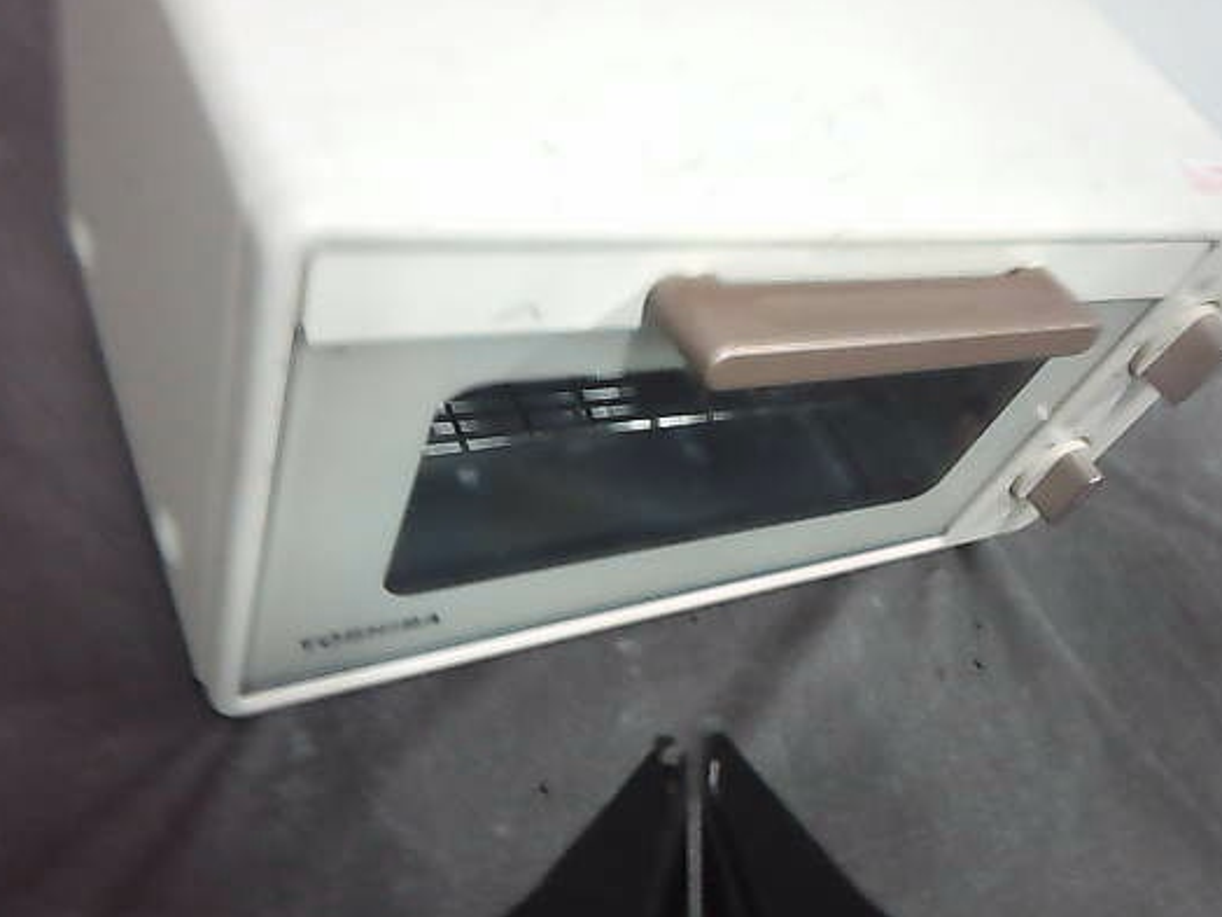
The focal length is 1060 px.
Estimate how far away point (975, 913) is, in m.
0.391
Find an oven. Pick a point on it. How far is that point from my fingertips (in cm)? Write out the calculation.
Where the fingertips would meet: pixel (695, 728), depth: about 13.3 cm
Oven: pixel (703, 306), depth: about 22.9 cm
Ahead = object depth - fingertip depth = 22.9 - 13.3 = 9.6 cm
Right of the fingertips: about 0.2 cm
Down from the fingertips: about -7.2 cm
Total distance = sqrt(ahead^2 + right^2 + down^2) = sqrt(9.6^2 + 0.2^2 + (-7.2)^2) = 12.0 cm
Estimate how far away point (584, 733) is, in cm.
37.5
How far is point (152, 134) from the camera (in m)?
0.234
